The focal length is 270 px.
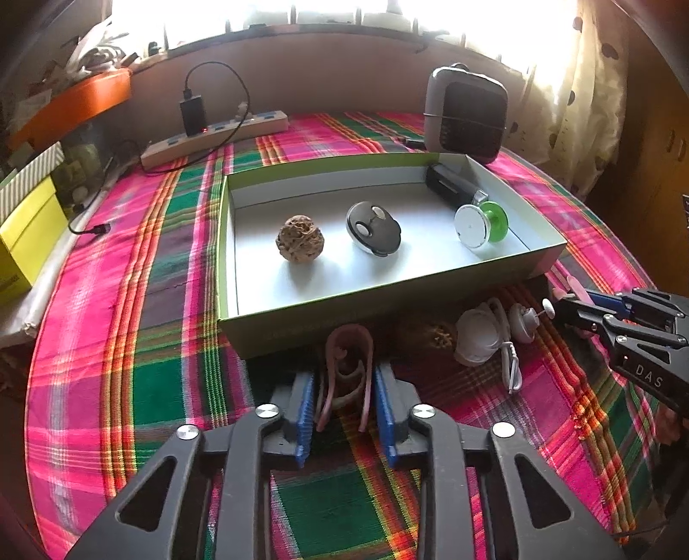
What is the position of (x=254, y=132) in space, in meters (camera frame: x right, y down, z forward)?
(-0.143, -0.256, 0.352)

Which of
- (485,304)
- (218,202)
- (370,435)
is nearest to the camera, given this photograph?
(370,435)

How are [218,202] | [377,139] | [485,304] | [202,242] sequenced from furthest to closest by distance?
[377,139]
[218,202]
[202,242]
[485,304]

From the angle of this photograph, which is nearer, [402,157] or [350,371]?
[350,371]

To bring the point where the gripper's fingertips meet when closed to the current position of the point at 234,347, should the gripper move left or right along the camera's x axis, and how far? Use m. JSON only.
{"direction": "left", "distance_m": 0.050}

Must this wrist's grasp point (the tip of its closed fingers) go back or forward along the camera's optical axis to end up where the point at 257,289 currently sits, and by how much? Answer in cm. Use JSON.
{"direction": "forward", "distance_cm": 2.3}

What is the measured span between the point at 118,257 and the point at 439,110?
1.261ft

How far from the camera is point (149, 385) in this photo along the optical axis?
0.368ft

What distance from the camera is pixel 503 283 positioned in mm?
157

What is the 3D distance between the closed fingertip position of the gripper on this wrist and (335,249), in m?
0.080

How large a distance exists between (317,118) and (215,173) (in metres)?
0.276

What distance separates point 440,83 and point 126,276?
0.385m

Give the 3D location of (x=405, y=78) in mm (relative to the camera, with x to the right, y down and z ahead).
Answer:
(142, -497, 454)

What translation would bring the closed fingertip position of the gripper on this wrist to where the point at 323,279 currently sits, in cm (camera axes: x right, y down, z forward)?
(-1.2, -4.3, 3.0)

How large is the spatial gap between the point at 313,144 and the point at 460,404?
0.345m

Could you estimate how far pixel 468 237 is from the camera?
7.10 inches

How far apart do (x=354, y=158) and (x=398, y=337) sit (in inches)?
6.52

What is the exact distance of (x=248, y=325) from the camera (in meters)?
0.105

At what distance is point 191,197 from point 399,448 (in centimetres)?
28.0

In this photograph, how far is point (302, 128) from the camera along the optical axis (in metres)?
0.382

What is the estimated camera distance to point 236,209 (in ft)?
0.680

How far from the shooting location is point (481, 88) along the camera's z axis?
0.736 feet

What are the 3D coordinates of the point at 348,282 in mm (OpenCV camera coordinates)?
(2, -6, 160)

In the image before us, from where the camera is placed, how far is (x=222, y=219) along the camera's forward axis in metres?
0.147

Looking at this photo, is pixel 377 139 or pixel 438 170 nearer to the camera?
pixel 438 170

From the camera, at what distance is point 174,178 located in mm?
270

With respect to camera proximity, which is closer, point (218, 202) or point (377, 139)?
point (218, 202)
